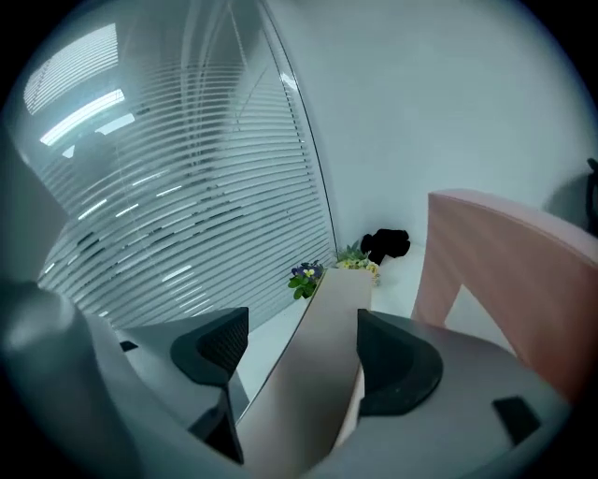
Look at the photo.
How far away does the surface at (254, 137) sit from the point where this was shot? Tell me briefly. 35.3 cm, roughly.
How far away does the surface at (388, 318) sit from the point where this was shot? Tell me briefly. 6.5 cm, roughly.
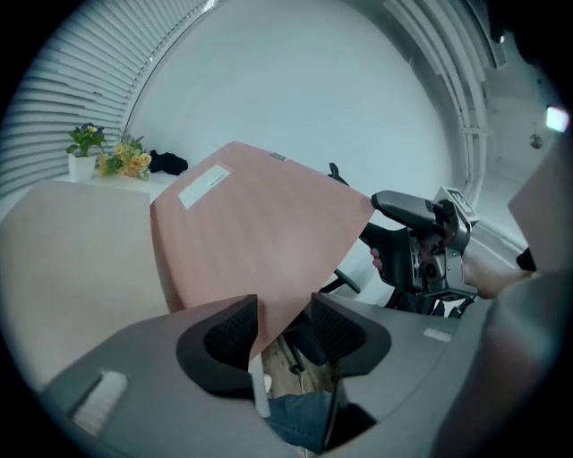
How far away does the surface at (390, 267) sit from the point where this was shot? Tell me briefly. 16.0 cm, roughly.
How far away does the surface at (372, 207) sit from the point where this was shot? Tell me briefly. 14.2 cm, roughly.
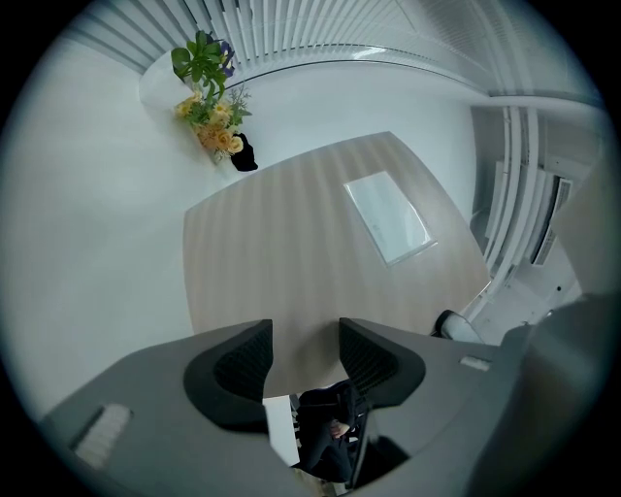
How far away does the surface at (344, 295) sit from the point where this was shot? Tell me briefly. 10.9 cm, roughly.
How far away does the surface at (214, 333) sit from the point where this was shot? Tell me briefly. 6.5 cm, roughly.
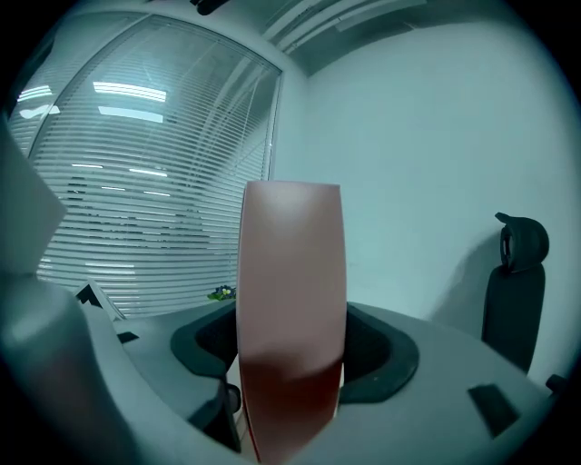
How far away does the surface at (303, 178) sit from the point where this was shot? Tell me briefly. 85.6 cm, roughly.
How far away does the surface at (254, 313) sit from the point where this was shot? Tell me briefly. 6.1 cm, roughly.
